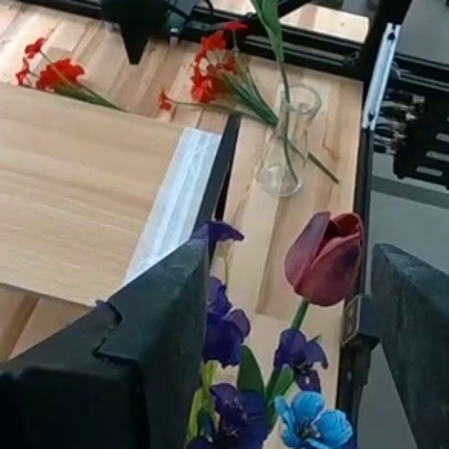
**Suppose you stand behind the camera facing the same way. Which shoulder, left or right, is the flower located at (x=325, y=255) farther from?
A) right
B) left**
B

**Would taping a card over the right half of the image leave the flower located at (x=325, y=255) mostly uncovered?
A) yes
B) no**
B

